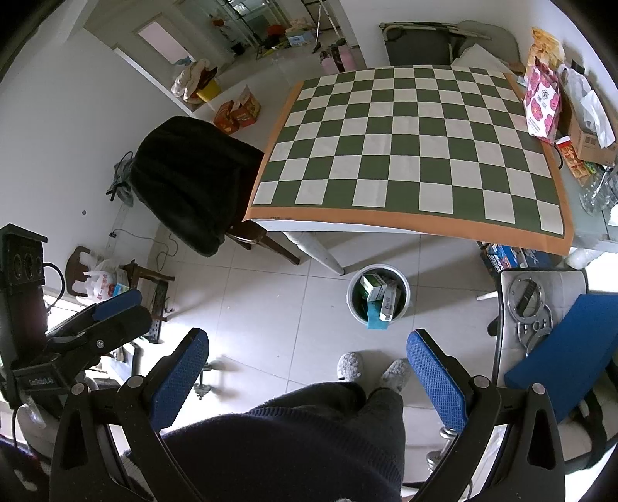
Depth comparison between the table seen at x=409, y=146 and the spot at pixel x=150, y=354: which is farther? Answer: spot at pixel x=150, y=354
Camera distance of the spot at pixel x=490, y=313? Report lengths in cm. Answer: 88.0
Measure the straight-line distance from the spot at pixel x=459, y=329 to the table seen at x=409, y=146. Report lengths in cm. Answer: 86.7
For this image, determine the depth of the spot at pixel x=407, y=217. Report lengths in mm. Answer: 463
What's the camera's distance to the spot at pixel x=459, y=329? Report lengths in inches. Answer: 36.6
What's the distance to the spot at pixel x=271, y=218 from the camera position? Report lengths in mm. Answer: 607
